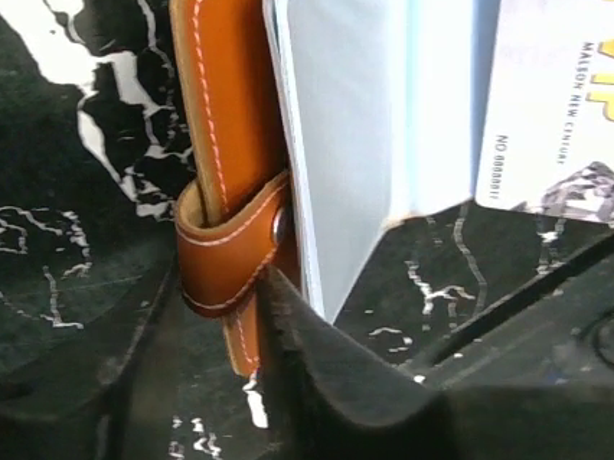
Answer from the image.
**How far should you strafe to line up with the orange-brown leather-look folding card holder at pixel (234, 219)?**
Right by 4 mm.

**How far does the camera sit from the orange-brown leather-look folding card holder at pixel (234, 219)?
[A] 180 mm
[B] 361 mm
[C] 127 mm
[D] 255 mm**
C

